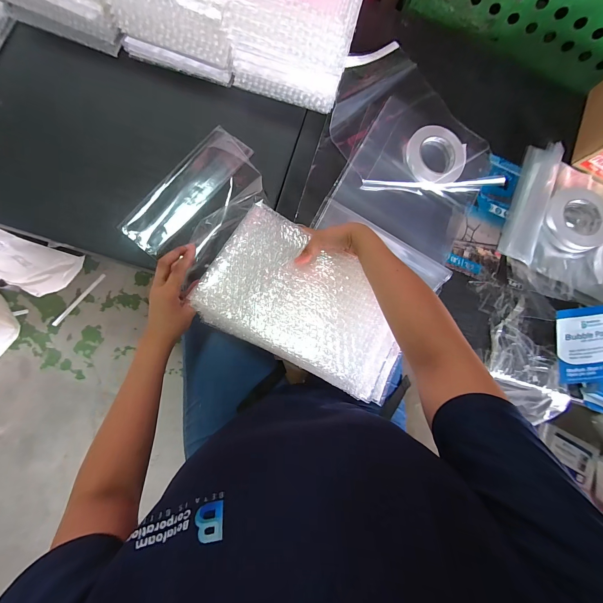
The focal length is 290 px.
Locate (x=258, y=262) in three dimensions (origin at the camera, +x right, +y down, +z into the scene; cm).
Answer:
(-6.6, -6.0, 44.1)

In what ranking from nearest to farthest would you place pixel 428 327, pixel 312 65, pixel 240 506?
pixel 240 506, pixel 428 327, pixel 312 65

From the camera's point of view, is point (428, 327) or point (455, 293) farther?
point (455, 293)

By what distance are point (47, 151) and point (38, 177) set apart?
4.8cm

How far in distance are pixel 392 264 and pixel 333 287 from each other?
0.095m

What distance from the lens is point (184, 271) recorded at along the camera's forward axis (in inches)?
16.23

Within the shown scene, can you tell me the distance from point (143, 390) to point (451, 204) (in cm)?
64.6

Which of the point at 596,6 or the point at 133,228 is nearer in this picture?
the point at 133,228

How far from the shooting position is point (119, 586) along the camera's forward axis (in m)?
0.185

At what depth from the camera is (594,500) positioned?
1.294m

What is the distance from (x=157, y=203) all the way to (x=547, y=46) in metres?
0.975

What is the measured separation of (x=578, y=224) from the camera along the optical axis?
0.625 metres

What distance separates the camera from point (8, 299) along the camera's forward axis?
1.084 m

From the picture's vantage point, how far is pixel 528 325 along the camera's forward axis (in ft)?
1.901

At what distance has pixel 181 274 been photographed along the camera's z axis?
411 mm

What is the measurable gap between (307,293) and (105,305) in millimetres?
1073

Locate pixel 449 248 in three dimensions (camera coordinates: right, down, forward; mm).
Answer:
(296, -105, 574)

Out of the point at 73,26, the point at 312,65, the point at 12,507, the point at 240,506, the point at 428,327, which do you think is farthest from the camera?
the point at 12,507

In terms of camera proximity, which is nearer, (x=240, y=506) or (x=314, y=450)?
(x=240, y=506)

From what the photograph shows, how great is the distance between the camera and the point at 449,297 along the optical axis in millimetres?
584

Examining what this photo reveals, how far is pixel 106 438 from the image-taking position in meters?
0.345

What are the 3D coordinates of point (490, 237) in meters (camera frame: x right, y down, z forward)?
(0.386, -0.130, 0.587)

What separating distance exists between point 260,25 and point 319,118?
6.86 inches
